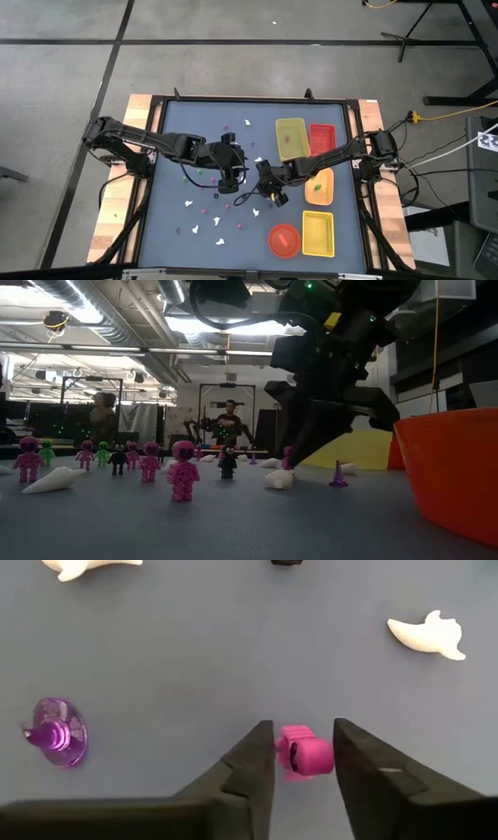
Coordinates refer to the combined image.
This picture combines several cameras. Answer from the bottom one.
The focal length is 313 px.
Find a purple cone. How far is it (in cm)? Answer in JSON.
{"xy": [56, 733], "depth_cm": 10.3}
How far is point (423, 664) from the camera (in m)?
0.144
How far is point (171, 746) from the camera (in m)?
0.114
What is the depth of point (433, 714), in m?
0.143
